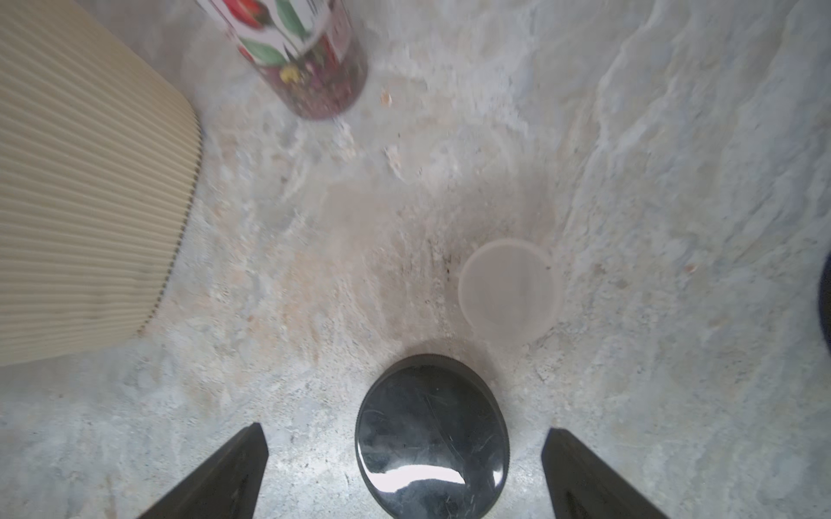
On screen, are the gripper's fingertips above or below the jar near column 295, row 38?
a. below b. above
a
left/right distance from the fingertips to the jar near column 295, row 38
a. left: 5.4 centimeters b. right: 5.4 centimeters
a
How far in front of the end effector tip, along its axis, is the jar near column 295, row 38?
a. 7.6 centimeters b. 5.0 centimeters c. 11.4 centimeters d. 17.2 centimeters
c
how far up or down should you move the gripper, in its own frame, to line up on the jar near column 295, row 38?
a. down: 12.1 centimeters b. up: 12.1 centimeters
b
